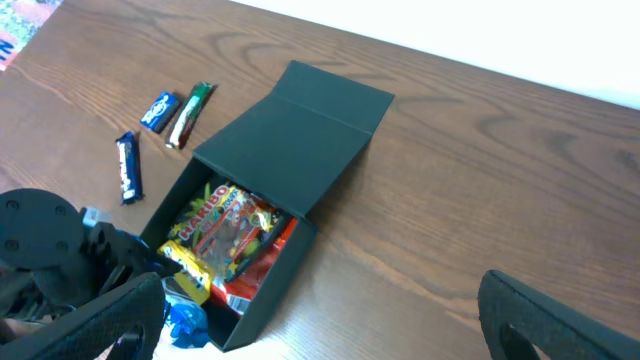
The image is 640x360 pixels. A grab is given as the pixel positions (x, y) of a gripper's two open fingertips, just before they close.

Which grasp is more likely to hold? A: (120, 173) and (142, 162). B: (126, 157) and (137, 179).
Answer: A

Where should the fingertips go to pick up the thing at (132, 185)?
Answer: [[118, 171], [144, 161]]

